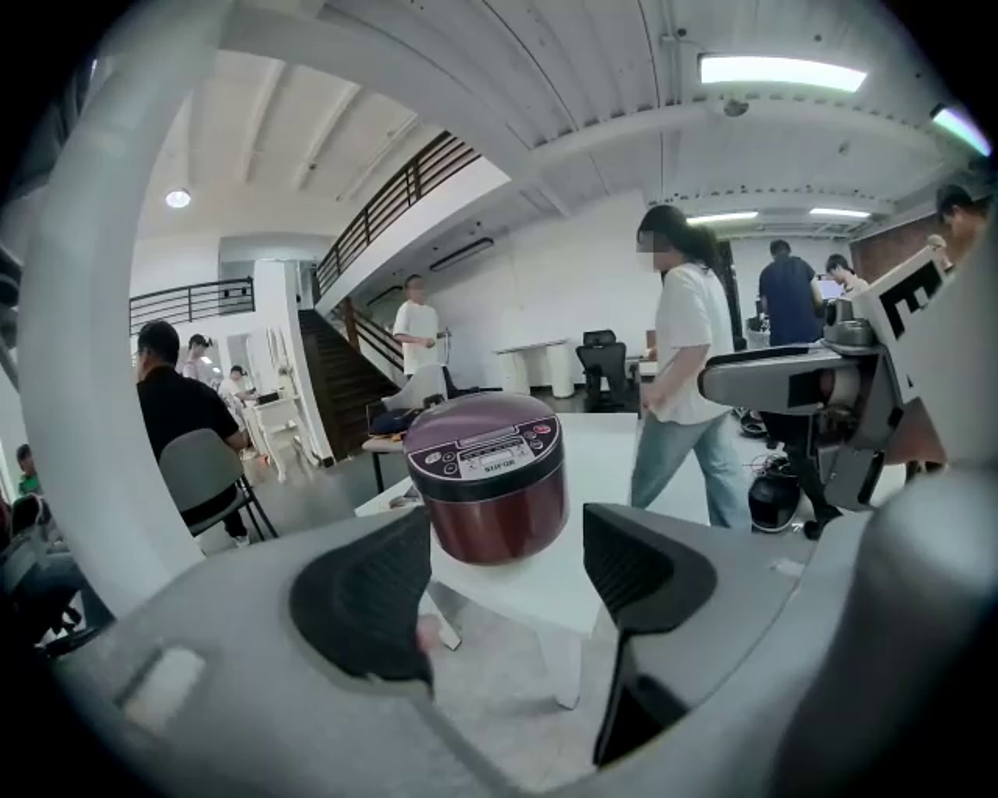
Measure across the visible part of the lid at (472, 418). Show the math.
Physical size ~ 22.6 cm
Endpoints: (409, 429), (546, 406)
Apparent size = sqrt((546 - 409)**2 + (429 - 406)**2) = 139 px
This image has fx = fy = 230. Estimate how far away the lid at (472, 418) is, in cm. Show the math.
Depth = focal length * physical size / apparent size = 230 * 22.6 / 139 = 37.4 cm
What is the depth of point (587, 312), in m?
2.93
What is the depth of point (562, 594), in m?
0.26
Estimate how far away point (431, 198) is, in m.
2.22
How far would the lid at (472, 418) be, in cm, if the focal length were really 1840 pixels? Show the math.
Depth = focal length * physical size / apparent size = 1840 * 22.6 / 139 = 299.2 cm
